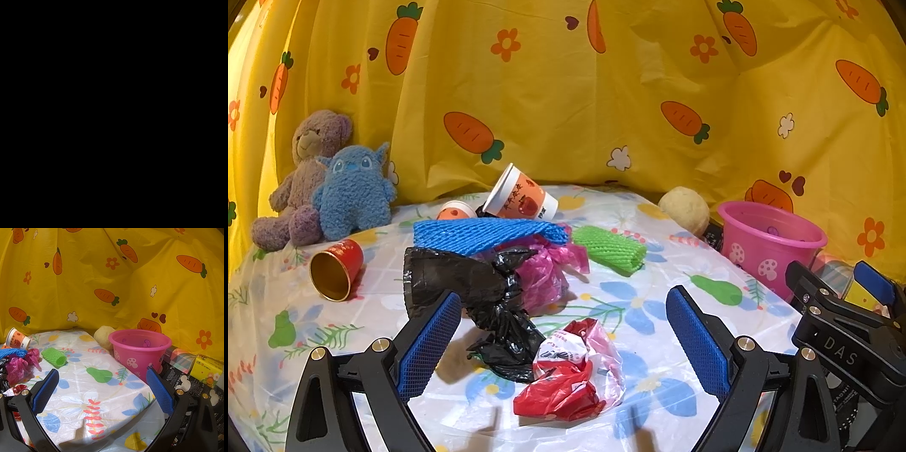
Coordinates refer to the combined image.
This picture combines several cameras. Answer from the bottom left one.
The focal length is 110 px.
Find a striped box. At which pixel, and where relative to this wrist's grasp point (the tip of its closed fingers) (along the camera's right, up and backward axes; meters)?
(181, 358), offset (0.311, -0.039, -0.254)

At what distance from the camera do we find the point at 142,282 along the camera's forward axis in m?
0.559

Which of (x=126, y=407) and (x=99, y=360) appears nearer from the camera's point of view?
(x=126, y=407)

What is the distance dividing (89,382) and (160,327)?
0.469 metres

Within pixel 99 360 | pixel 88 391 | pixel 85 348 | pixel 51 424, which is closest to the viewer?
pixel 51 424

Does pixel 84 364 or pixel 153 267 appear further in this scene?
pixel 153 267

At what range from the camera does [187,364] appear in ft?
1.158

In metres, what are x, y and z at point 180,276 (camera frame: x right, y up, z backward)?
(0.322, 0.287, -0.348)

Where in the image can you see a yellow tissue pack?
(207, 370)

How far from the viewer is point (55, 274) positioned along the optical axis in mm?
381

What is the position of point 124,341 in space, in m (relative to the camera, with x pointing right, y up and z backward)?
(0.055, -0.009, -0.485)

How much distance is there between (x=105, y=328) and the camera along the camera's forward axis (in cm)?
58.7

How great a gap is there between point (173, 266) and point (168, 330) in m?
0.331

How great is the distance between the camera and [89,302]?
23.87 inches

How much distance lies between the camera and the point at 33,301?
0.431m

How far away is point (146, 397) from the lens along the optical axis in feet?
0.725

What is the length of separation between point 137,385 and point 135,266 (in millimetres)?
644

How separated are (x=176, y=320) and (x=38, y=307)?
708 mm

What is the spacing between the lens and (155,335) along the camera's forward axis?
0.453m
